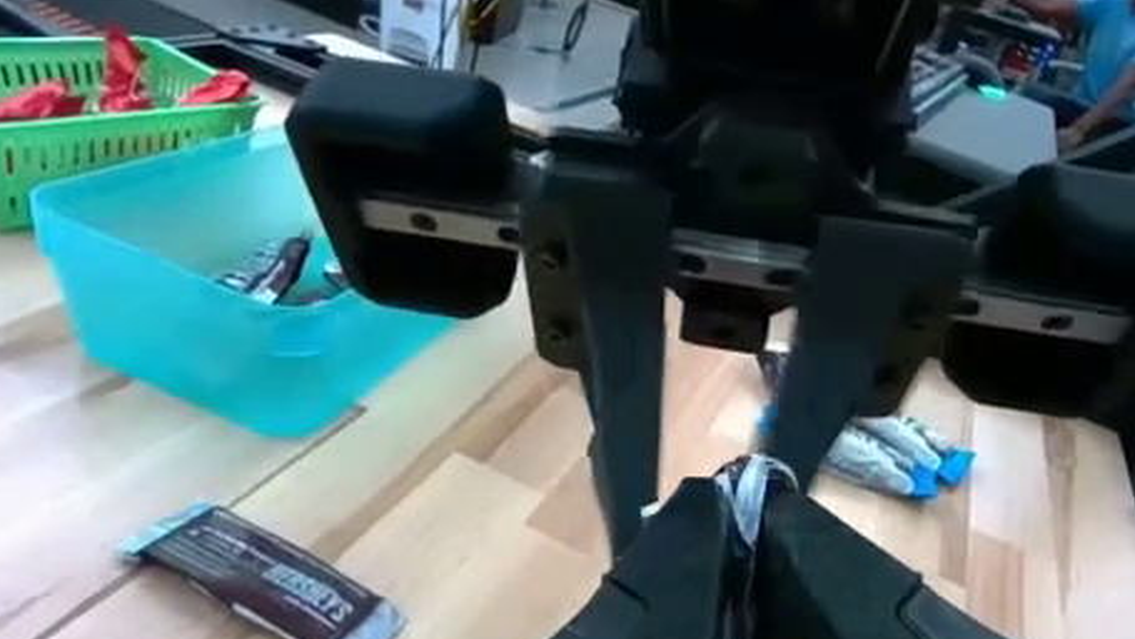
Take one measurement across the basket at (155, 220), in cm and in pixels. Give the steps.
True size ≈ 13.6 cm
Opposite edges: (119, 168), (340, 416)
Size in pixels = √((340 − 119)² + (416 − 168)²) = 332 px
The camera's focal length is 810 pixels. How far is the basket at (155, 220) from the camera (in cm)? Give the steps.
Depth = focal length × true size ÷ size in pixels = 810 × 13.6 ÷ 332 = 33.2 cm
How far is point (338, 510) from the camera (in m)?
0.29
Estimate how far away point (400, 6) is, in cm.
351.7
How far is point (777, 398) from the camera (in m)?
0.15
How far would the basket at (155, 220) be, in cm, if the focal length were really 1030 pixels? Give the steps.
Depth = focal length × true size ÷ size in pixels = 1030 × 13.6 ÷ 332 = 42.2 cm
